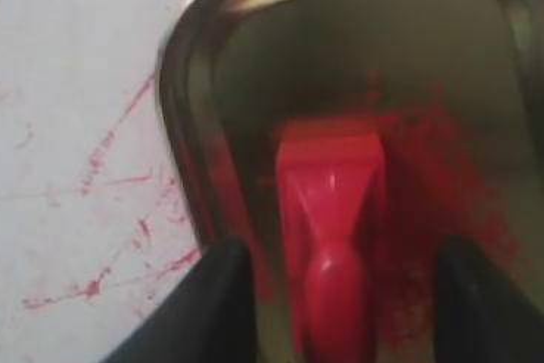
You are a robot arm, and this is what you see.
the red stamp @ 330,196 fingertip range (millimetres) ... 24
